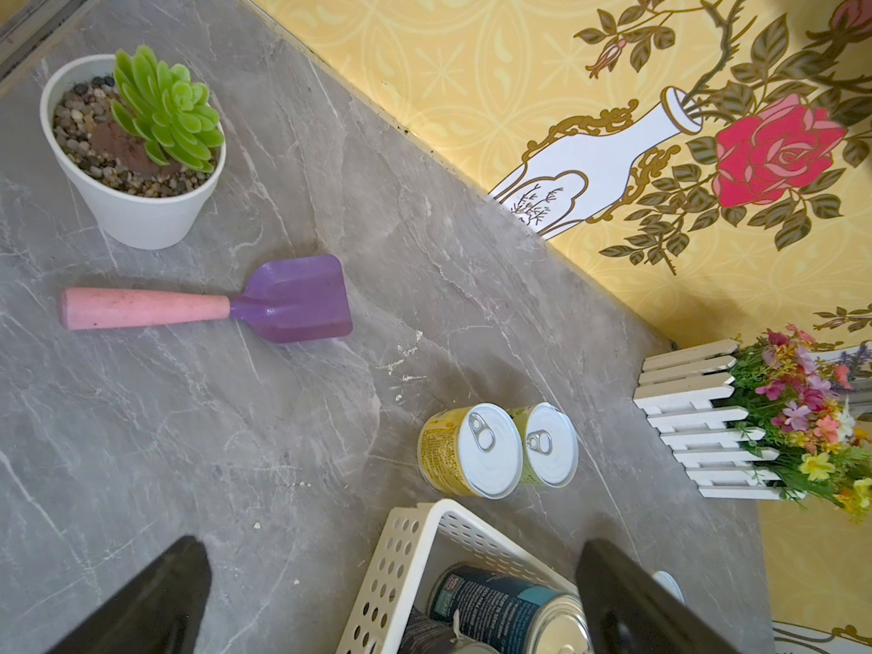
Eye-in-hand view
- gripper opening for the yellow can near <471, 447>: 9.5 centimetres
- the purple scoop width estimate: 6.7 centimetres
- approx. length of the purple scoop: 9.7 centimetres
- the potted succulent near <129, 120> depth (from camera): 21.0 centimetres
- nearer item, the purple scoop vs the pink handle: the pink handle
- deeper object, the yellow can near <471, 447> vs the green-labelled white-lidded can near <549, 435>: the green-labelled white-lidded can
